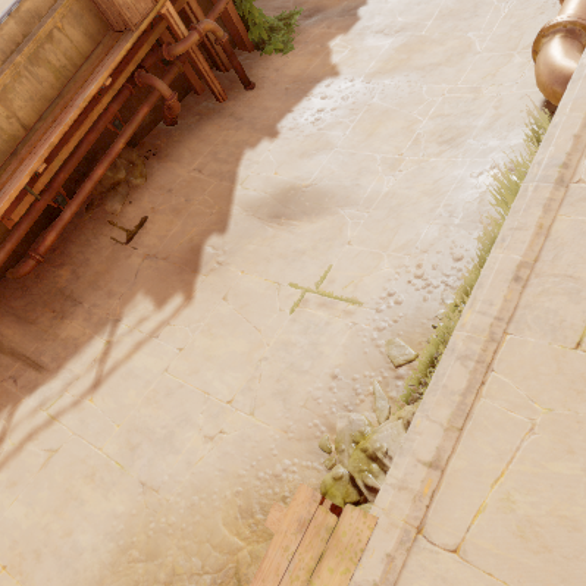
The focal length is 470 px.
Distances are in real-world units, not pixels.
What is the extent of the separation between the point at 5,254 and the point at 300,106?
5.21 metres

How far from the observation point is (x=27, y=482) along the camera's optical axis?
199 inches

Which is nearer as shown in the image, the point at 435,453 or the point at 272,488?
the point at 435,453

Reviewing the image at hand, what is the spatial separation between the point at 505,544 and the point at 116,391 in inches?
177

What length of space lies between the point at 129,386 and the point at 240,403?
153cm

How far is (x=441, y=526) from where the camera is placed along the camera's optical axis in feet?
9.87

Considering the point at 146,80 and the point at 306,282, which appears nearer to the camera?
the point at 306,282

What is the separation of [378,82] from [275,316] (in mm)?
4733

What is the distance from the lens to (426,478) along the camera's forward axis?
3.18m

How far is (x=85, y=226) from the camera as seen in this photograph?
745cm

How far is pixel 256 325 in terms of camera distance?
5686 millimetres

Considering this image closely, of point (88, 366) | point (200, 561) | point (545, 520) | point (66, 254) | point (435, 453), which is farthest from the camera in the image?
point (66, 254)

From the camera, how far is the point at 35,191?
682 cm

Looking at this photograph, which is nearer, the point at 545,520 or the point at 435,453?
the point at 545,520

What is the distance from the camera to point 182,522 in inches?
168

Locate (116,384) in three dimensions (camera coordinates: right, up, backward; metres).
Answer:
(-2.19, -1.15, -5.70)

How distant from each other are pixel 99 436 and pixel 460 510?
4041 millimetres

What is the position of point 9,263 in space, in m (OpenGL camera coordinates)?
(-4.26, 0.41, -7.05)

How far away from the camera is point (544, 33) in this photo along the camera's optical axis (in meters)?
6.04

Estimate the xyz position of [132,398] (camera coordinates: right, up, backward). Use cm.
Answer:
(-192, -128, -548)

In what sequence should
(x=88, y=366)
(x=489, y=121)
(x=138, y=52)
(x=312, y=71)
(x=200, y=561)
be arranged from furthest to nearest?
(x=312, y=71) → (x=138, y=52) → (x=489, y=121) → (x=88, y=366) → (x=200, y=561)

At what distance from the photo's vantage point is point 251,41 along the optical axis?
374 inches

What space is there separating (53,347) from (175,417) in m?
2.42
